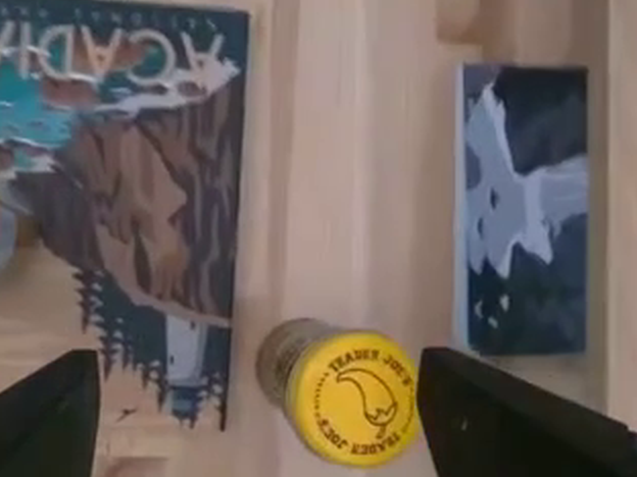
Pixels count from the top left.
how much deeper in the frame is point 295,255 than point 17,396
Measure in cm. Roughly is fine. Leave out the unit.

27

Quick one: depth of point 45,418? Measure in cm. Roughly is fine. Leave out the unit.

7

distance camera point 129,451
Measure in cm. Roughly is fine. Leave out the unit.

33

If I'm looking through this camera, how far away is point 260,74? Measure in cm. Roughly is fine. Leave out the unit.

36

